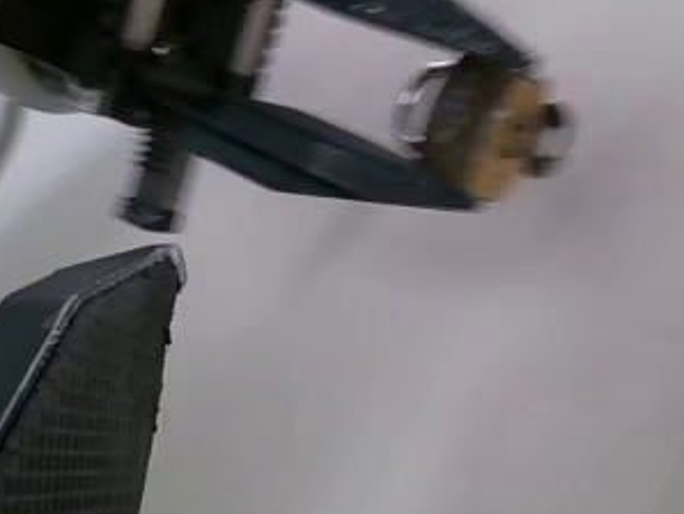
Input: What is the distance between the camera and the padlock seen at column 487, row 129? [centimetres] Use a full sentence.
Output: The distance from the camera to the padlock seen at column 487, row 129 is 16.9 centimeters.
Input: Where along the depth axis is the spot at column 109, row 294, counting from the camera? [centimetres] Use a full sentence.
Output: The distance between the lens and the spot at column 109, row 294 is 8.0 centimeters.
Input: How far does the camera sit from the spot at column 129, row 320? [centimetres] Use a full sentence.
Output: The depth of the spot at column 129, row 320 is 8.4 centimeters.
